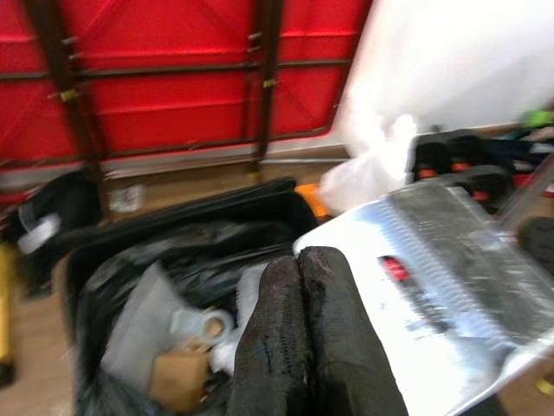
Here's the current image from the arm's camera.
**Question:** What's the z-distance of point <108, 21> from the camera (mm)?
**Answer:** 618 mm.

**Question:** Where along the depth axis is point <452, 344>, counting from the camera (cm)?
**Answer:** 38.4 cm.

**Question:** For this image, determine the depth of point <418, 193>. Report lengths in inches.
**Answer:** 18.2 in.

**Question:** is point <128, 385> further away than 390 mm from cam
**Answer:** Yes.

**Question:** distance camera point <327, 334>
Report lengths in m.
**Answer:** 0.064 m.

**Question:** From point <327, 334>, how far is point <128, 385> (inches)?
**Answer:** 22.0 in.

